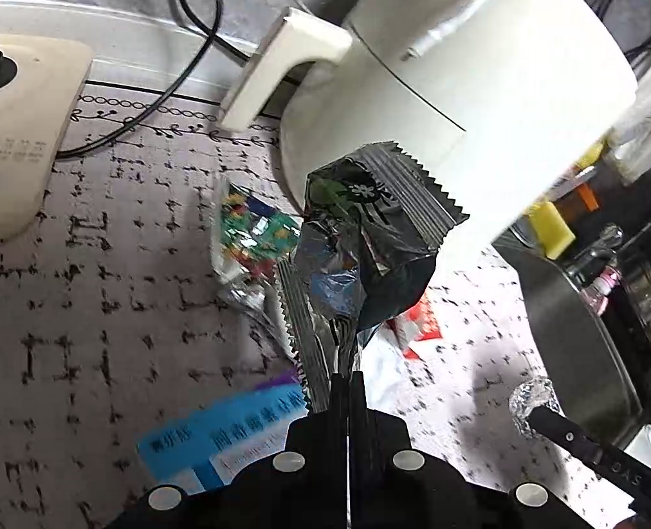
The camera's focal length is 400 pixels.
the point at (x=445, y=475) distance to camera = 7.0 centimeters
camera-to-point at (x=114, y=340) distance = 17.9 centimeters
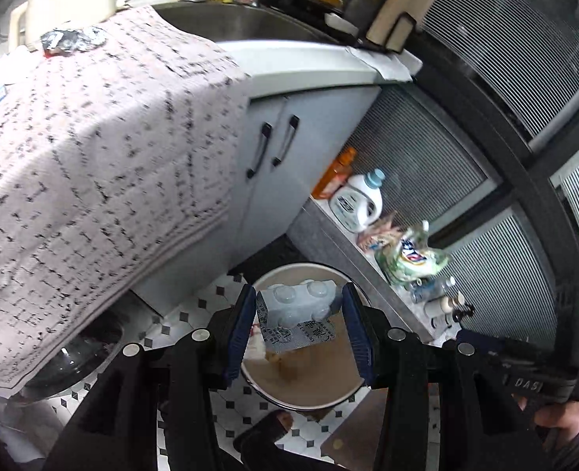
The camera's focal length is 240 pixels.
the point at (x=339, y=347) distance to camera = 45.8 centimeters
camera-to-point at (x=129, y=333) distance = 64.6 centimeters
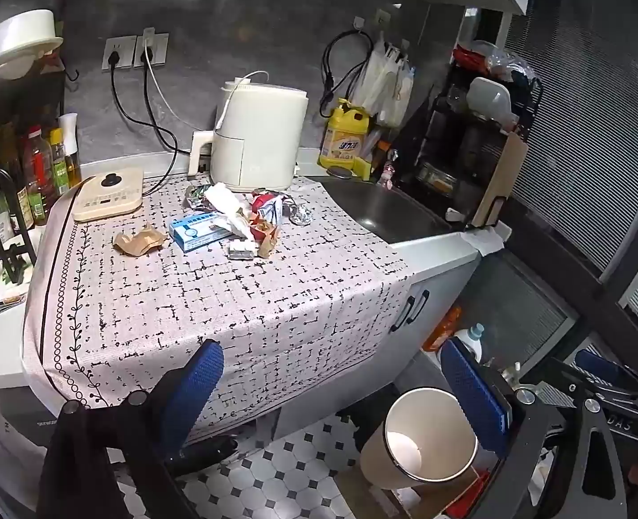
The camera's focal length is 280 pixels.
the point at (x=368, y=423) distance to camera = 107.7 centimeters
camera-to-point at (x=261, y=245) distance = 44.8 centimeters
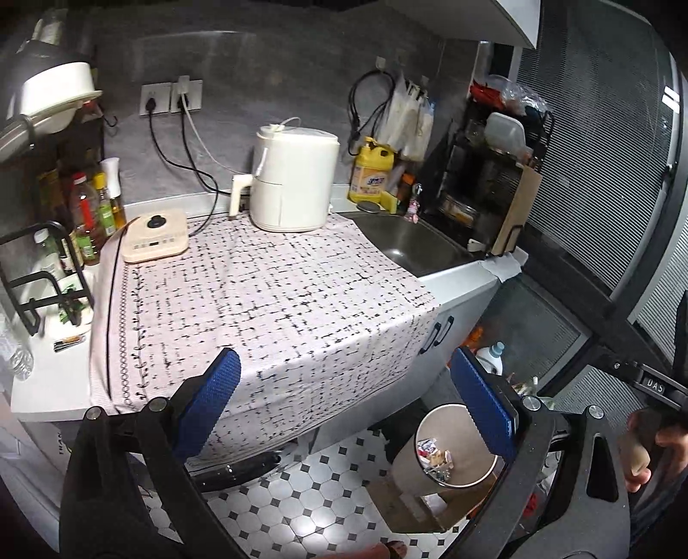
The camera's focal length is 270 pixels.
the point at (x=470, y=233) distance to camera = 81.3 centimeters
camera-to-point at (x=244, y=134) distance = 65.1 centimeters
